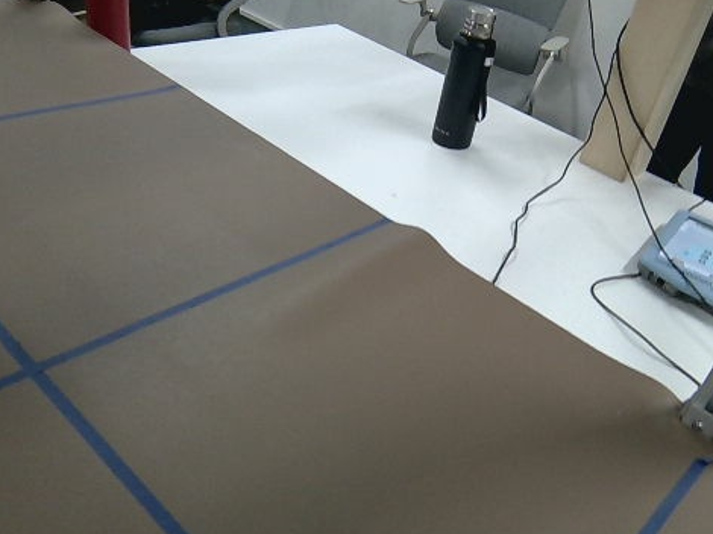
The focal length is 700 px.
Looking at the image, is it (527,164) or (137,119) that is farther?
(527,164)

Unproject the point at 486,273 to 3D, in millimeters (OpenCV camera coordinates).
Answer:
(172, 9, 923)

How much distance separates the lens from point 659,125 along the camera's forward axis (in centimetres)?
118.5

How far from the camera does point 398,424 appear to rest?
0.540 m

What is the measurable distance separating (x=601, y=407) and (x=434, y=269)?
0.726 ft

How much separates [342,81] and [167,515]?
3.583 ft

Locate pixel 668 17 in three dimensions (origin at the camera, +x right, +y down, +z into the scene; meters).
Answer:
(0.485, -0.389, 1.078)

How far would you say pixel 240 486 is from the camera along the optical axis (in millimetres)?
474

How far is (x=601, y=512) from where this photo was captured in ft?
1.623

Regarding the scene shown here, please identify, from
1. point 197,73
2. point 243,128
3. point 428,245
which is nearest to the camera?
point 428,245

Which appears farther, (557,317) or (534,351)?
(557,317)

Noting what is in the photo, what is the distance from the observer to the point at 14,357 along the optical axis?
1.781 ft

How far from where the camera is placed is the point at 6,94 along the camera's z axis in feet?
2.950

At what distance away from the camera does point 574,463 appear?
1.737 feet

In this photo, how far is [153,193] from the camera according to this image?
762 millimetres

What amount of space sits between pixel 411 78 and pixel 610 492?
1.123 metres

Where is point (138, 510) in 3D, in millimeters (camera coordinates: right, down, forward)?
(-138, 155, 449)

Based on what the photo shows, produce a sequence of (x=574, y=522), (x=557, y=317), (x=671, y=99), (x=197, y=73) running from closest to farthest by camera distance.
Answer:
(x=574, y=522) → (x=557, y=317) → (x=671, y=99) → (x=197, y=73)

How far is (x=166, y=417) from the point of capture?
0.513m

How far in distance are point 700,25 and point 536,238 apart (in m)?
0.442

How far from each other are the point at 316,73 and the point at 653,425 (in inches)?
41.07

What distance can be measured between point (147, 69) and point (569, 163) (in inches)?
28.00

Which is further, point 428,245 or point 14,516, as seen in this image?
point 428,245
